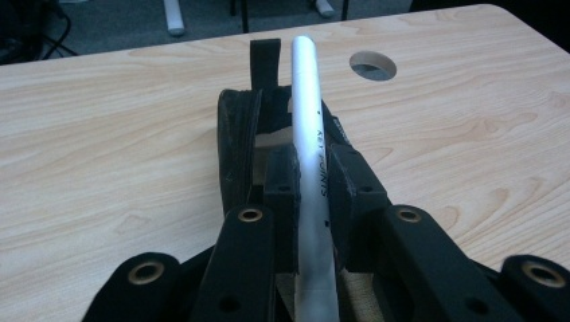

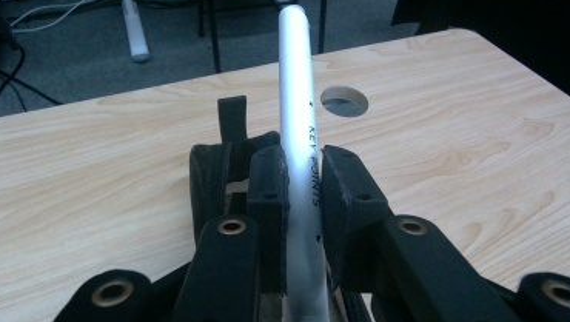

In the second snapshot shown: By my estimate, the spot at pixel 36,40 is 143.0 cm from the camera.
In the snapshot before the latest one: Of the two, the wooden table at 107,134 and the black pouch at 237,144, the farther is the wooden table.
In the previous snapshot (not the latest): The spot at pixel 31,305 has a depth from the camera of 15.9 cm.
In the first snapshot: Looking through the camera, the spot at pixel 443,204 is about 21.4 cm away.
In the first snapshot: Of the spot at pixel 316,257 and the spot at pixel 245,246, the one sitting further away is the spot at pixel 316,257.
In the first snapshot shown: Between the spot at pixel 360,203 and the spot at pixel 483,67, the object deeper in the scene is the spot at pixel 483,67.
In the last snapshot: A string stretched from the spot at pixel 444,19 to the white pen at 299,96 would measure 127.2 cm.
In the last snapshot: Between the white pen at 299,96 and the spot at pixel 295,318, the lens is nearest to the spot at pixel 295,318.
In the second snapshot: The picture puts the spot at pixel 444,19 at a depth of 116.9 cm.
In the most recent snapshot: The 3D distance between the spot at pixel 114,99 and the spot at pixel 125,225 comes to 14.9 cm.
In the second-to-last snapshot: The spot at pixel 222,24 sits 140.3 cm from the camera.
